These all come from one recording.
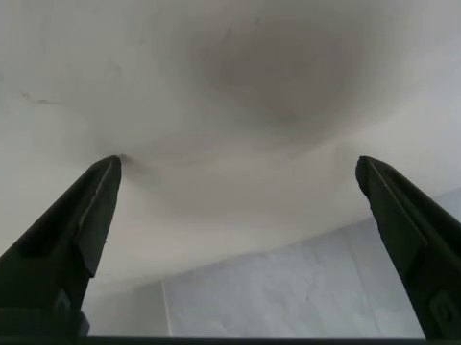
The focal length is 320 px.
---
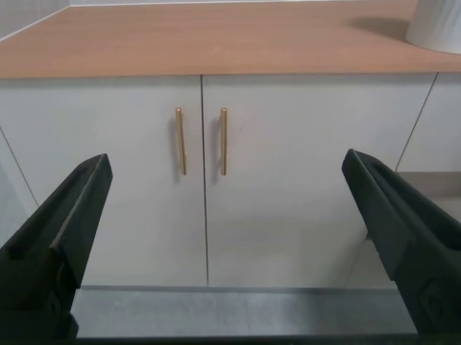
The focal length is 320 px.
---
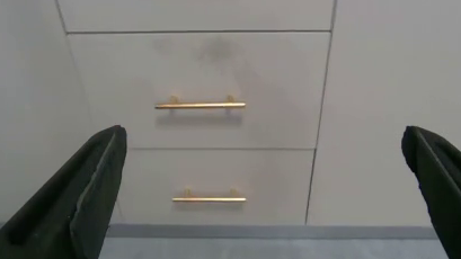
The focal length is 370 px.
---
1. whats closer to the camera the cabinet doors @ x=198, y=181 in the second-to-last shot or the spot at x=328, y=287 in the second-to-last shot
cabinet doors @ x=198, y=181 in the second-to-last shot
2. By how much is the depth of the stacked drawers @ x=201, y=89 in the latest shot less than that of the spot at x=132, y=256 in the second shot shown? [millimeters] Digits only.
212
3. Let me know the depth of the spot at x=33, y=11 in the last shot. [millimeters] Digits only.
540
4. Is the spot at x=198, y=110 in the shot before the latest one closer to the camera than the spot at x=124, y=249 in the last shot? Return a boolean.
true
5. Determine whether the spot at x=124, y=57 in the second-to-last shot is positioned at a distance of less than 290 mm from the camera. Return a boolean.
false
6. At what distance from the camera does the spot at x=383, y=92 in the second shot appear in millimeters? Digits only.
563
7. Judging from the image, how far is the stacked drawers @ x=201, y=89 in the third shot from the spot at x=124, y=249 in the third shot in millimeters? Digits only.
468
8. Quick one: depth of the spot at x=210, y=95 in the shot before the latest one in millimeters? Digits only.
549
